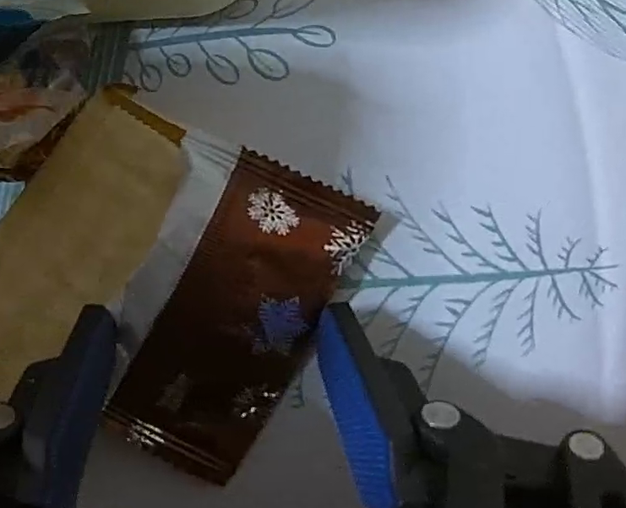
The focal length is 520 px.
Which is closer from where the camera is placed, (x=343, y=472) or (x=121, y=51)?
(x=343, y=472)

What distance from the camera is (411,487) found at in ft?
0.24

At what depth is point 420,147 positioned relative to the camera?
14.3 cm

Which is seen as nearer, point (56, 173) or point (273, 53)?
point (56, 173)

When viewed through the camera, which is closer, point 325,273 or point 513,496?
point 513,496

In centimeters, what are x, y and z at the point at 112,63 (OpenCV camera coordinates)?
(-6.8, -6.5, 15.9)

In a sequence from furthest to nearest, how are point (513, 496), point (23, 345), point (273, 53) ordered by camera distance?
point (273, 53)
point (23, 345)
point (513, 496)

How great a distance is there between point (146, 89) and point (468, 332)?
4.83 inches

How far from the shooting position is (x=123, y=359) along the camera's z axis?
0.13 m

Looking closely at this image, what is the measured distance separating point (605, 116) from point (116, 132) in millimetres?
147

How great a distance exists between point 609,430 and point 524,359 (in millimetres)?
36

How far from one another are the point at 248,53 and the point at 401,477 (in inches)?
5.14

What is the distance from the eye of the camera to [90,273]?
0.13 metres

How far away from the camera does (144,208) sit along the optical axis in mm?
133

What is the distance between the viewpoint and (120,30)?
0.530 feet

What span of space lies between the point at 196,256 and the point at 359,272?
4.3 cm

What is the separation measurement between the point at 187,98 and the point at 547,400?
0.14 meters

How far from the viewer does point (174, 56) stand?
15.7cm

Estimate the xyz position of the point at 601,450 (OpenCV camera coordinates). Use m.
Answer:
(0.052, 0.036, 0.077)

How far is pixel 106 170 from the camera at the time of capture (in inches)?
5.25

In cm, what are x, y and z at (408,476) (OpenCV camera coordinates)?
(1.6, 3.5, 7.5)

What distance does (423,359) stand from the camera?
0.13m

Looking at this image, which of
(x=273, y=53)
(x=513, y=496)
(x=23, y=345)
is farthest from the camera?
(x=273, y=53)
